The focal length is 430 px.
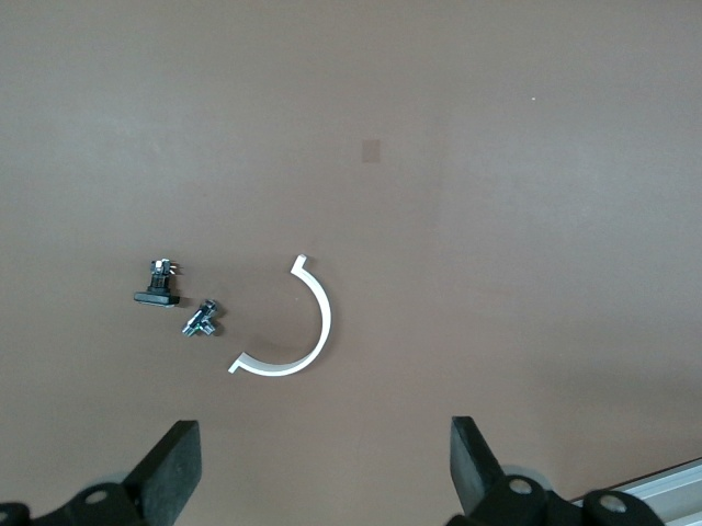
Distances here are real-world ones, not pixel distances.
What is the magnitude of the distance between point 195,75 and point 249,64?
7.5 cm

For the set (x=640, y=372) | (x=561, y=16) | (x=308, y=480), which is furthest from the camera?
(x=308, y=480)

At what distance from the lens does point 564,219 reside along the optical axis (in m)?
0.547

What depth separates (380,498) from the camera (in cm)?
62.2

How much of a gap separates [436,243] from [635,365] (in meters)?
0.313

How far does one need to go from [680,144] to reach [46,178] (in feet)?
2.778

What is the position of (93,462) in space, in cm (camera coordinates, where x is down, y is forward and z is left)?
(30.4, 65.6, 40.6)

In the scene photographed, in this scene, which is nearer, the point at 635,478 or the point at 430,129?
the point at 430,129

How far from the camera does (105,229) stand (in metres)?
0.603

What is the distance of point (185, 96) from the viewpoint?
1.863 feet

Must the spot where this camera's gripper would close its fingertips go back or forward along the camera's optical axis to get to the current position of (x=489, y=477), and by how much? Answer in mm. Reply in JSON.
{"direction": "back", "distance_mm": 51}

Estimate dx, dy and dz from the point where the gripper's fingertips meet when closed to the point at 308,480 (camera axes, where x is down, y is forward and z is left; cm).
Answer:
(25.4, 46.4, 5.8)

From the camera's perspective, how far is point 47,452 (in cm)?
66.0

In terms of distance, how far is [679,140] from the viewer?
0.522m

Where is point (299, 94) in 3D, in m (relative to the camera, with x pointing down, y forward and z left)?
(-0.227, 0.555, 0.071)

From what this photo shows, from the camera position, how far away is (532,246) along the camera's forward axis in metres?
0.555

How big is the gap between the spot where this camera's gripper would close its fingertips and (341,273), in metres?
0.421

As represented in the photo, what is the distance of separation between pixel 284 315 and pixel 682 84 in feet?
1.907

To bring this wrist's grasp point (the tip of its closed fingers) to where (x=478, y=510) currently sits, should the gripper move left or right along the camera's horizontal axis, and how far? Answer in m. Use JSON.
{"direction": "right", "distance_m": 0.039}

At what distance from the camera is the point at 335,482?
2.052 feet

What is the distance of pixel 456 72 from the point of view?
53.4 centimetres

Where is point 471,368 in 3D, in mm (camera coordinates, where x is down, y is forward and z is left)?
(139, 584, -161)

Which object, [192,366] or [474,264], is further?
[192,366]

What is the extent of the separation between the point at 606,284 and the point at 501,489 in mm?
537

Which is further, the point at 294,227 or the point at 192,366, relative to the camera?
the point at 192,366

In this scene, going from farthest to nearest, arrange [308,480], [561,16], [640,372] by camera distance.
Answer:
1. [308,480]
2. [640,372]
3. [561,16]

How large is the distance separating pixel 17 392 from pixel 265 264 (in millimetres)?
448
